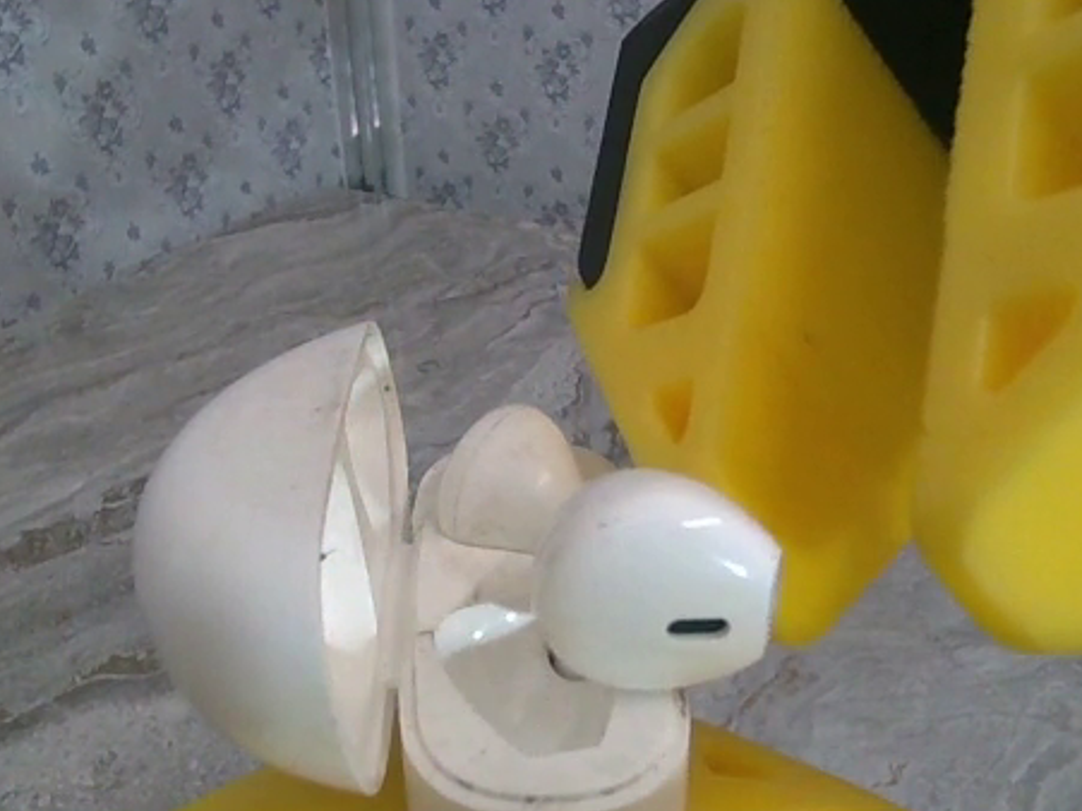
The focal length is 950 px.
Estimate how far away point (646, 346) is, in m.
0.083
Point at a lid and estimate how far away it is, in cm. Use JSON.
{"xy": [269, 514], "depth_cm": 5.8}
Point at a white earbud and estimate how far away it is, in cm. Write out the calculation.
Location: (653, 574)
Endpoints: (594, 680), (636, 471)
Size in the image = √((636 − 594)² + (680 − 471)²) = 213 px
Physical size ≈ 1.4 cm
Distance from the camera = focal length × physical size ÷ size in the image = 950 × 1.4 ÷ 213 = 6.2 cm
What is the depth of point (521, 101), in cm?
78.7
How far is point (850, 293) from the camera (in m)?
0.083
